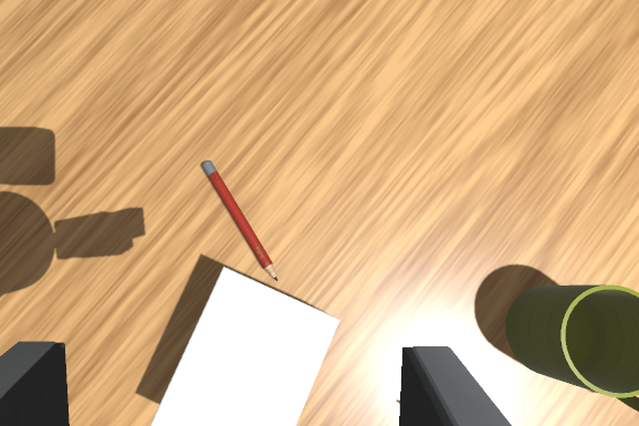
Looking at the gripper, is point (29, 149) off to its left or its right?
left

Within 1.9 centimetres, is the end effector aimed at the pen at pixel (239, 218)?
no

Check whether point (176, 269) lies right of the TCP.
no

Check whether the box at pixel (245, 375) sits less than 20 centimetres away from the jaw tips.
no

distance gripper fingertips→point (243, 318)?
29.4 centimetres

